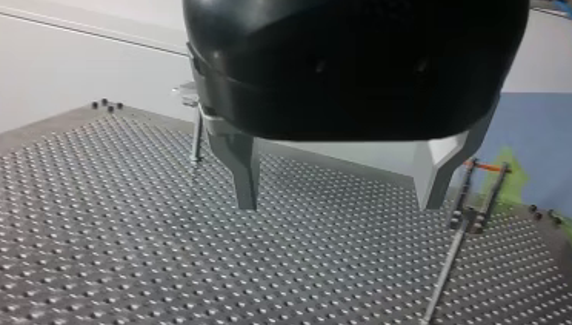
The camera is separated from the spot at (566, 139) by 40.6 in.
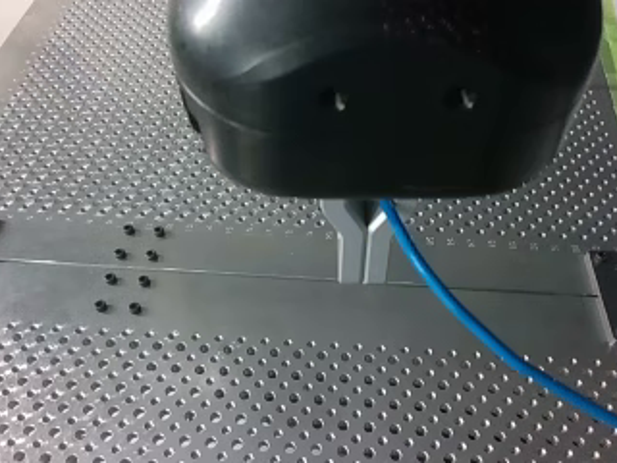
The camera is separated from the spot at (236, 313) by 20.4 in.
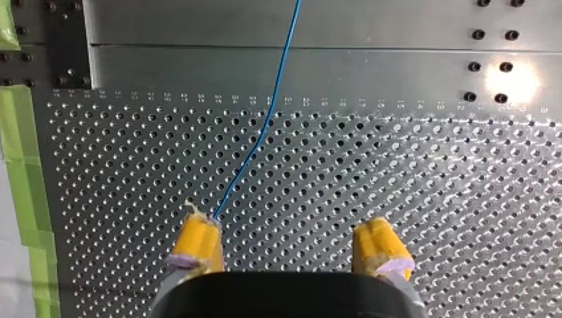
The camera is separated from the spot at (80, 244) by 21.0 in.
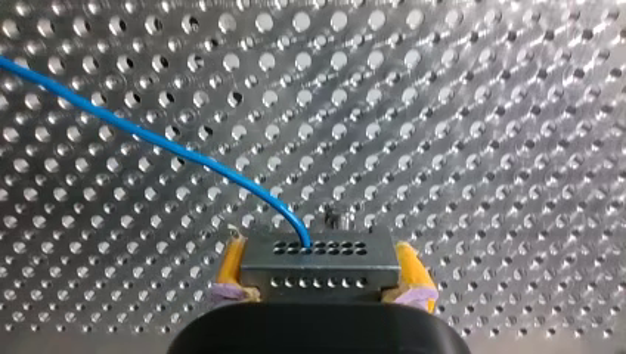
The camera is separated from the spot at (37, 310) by 13.0 in.
